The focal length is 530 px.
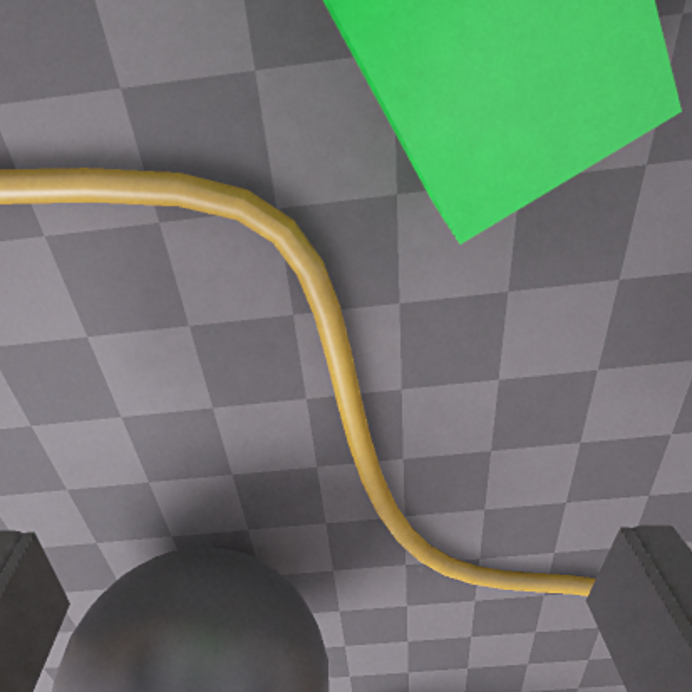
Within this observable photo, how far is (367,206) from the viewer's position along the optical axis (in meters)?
0.100

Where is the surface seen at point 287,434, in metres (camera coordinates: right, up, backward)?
(-0.015, -0.022, -0.127)

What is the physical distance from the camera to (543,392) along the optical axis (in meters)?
0.125

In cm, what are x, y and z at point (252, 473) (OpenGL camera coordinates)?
(-2.4, -3.3, -13.3)

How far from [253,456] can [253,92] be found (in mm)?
81

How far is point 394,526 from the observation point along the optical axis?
0.139 metres

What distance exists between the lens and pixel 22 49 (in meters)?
0.083

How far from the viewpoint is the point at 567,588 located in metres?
0.158

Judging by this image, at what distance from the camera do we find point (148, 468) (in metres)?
0.130

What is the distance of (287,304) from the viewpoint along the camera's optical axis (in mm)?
109

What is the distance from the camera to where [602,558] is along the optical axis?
16.0cm

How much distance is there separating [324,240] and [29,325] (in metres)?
0.064

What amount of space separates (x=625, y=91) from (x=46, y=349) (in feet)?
0.370

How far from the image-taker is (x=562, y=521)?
0.150m

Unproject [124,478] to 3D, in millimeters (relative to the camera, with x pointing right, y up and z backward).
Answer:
(-57, -34, -132)
